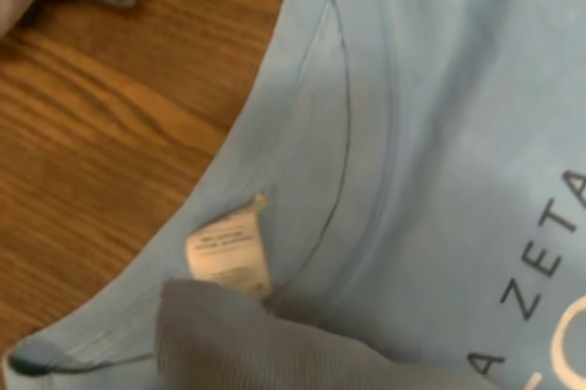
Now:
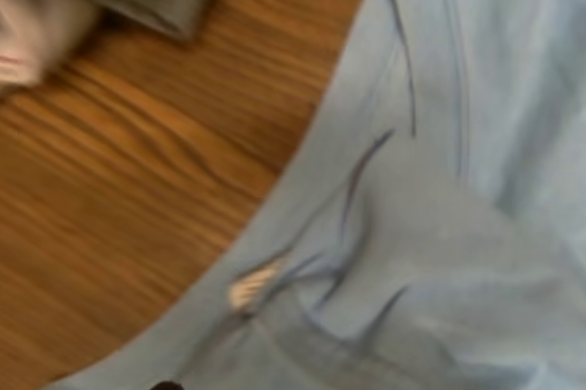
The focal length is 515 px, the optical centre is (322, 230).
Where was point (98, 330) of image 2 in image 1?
[66, 286]
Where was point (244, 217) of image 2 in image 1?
[197, 172]
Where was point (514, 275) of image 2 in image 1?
[443, 212]
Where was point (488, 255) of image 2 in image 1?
[420, 194]
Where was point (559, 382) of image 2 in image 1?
[488, 305]
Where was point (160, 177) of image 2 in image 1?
[115, 140]
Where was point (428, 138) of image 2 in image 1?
[362, 91]
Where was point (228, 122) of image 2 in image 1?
[176, 85]
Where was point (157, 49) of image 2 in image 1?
[104, 18]
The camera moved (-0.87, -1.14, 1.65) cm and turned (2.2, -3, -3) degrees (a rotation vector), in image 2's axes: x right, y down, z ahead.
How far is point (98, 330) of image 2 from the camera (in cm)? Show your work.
Match in image 1: (66, 286)
Lens distortion: small
Corrected for the turn = (66, 286) rotated by (-2.2, 3, 3) degrees = (95, 292)
Shift in y = 292 − 330 = -38 px
Pixels from centre = 292 − 230 = 62 px
Depth = (focal length × move down − pixels from centre × move ahead) ÷ shift = (515 × (-1.14) − 62 × 1.65) ÷ (-38) = (-587.1 − 102.3) ÷ (-38) = -689.4 ÷ (-38) = 18.1 cm
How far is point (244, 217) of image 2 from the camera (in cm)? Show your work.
Match in image 1: (197, 172)
Lens distortion: small
Corrected for the turn = (197, 172) rotated by (-2.2, 3, 3) degrees = (228, 187)
Shift in y = 187 − 217 = -30 px
Pixels from centre = 187 − 230 = -43 px
Depth = (focal length × move down − pixels from centre × move ahead) ÷ shift = (515 × (-1.14) − (-43) × 1.65) ÷ (-30) = (-587.1 − (-70.95)) ÷ (-30) = -516.15 ÷ (-30) = 17.2 cm
